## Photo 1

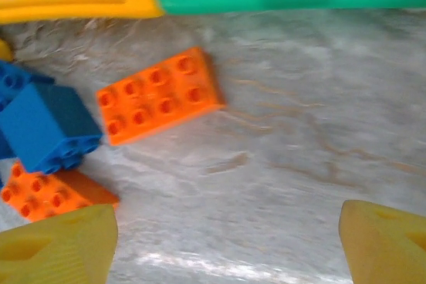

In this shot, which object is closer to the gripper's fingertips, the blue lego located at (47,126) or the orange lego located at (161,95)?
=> orange lego
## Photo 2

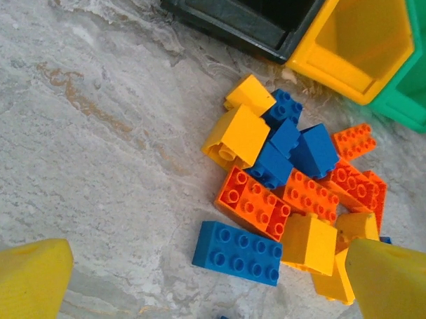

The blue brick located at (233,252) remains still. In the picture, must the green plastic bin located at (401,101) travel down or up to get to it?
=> down
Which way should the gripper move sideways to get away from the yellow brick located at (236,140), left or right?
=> left
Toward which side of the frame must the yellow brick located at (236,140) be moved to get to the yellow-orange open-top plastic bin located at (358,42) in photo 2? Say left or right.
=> right
